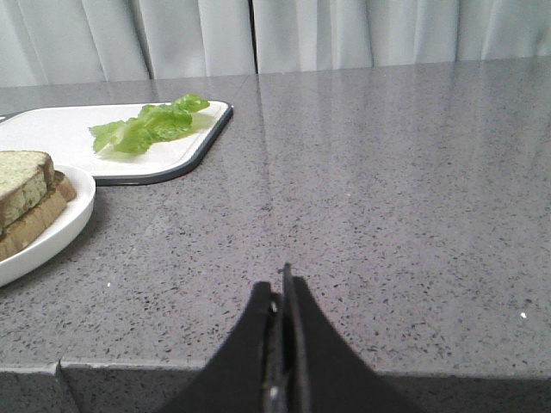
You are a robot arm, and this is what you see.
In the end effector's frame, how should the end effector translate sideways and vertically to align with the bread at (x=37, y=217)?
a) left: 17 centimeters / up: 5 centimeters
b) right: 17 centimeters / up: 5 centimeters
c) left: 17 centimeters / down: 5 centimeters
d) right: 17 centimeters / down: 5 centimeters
c)
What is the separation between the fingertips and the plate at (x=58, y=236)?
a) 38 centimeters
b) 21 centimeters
b)
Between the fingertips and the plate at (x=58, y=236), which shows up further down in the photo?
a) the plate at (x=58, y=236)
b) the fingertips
b)
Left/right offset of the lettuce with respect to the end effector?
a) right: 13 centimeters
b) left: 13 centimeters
b)
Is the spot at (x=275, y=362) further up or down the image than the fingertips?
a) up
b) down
b)
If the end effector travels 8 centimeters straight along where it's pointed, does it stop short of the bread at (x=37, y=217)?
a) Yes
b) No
a)
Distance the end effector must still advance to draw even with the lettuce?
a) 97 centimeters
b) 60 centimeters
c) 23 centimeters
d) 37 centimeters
d)
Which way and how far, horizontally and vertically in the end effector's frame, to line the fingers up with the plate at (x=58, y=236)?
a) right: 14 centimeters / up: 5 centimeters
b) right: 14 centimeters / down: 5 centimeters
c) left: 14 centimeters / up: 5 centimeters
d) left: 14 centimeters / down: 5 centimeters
d)
